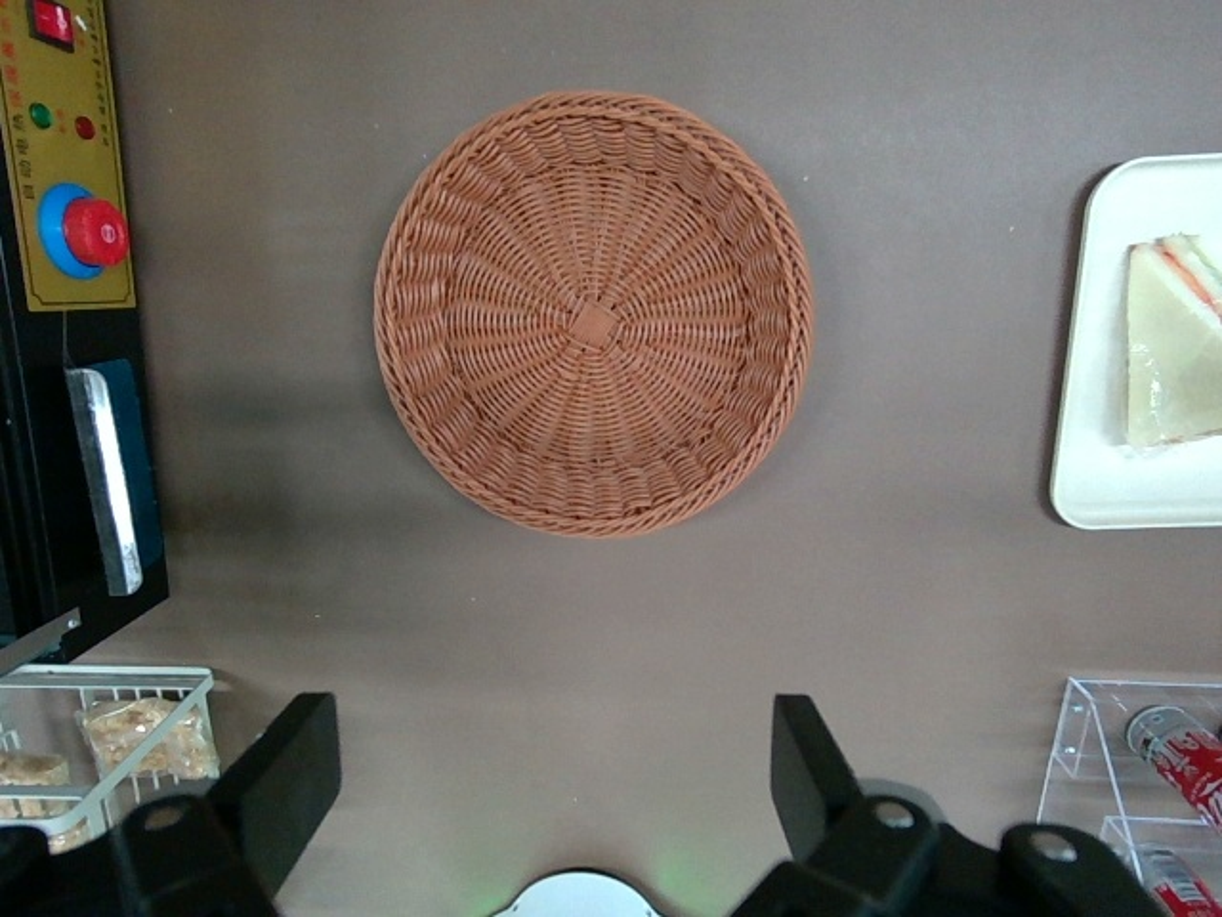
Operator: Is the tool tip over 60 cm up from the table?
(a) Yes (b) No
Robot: b
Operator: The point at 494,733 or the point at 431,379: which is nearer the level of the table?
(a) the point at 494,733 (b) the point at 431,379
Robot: a
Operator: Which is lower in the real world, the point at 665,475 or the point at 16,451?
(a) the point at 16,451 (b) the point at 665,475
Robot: b
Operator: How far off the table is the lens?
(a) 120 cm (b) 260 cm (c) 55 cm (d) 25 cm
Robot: c
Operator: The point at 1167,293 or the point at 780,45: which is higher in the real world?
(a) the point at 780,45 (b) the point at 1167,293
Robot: b
